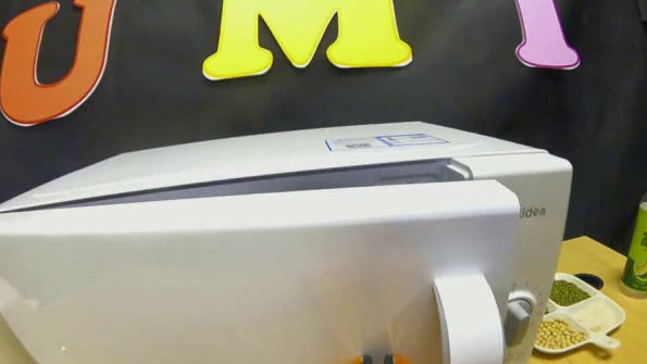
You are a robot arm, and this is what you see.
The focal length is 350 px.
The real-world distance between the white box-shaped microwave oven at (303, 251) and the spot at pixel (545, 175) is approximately 13 cm.
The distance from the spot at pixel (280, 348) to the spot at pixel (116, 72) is 56 cm.
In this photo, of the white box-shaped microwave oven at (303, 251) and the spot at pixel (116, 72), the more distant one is the spot at pixel (116, 72).
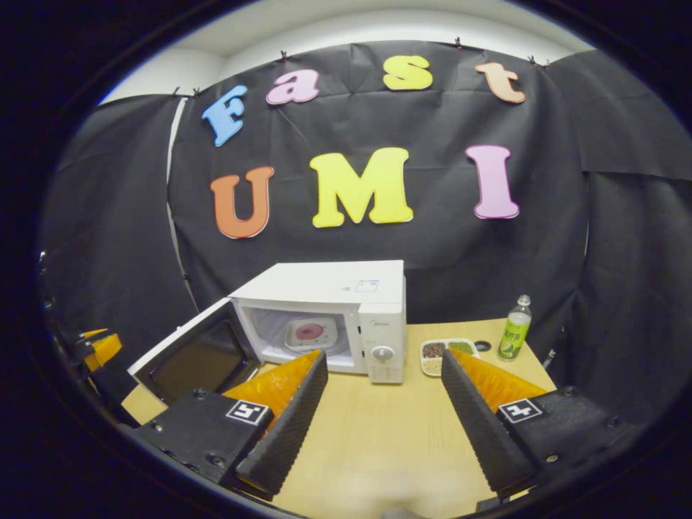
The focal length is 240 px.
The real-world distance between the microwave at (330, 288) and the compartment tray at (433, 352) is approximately 35 cm.
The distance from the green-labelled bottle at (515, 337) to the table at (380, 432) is 40 cm.
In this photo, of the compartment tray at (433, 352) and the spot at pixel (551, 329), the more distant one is the spot at pixel (551, 329).
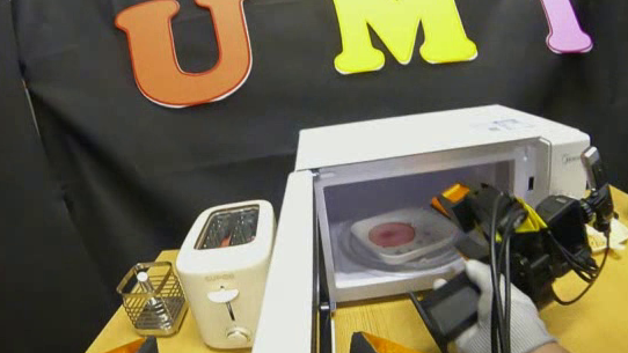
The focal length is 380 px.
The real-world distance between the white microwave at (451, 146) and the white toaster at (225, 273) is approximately 31 cm.
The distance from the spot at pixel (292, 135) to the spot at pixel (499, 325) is 61 cm.
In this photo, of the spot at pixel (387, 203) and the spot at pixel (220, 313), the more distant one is the spot at pixel (387, 203).
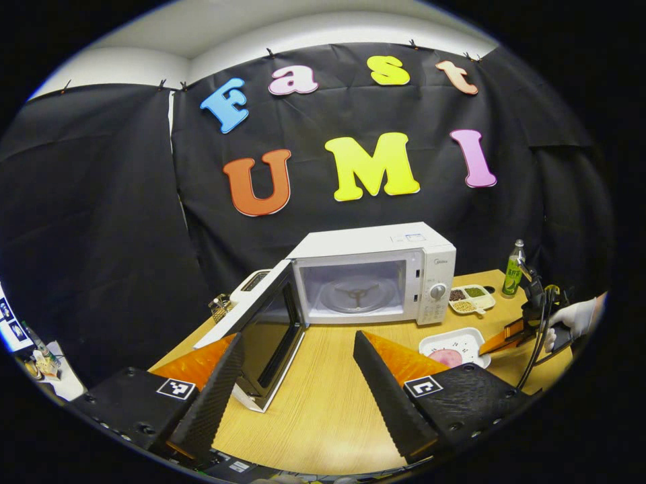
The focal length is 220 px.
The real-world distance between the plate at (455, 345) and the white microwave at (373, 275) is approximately 36 cm.
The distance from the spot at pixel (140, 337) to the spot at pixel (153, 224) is 56 cm.
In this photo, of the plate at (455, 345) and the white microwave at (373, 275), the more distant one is the white microwave.
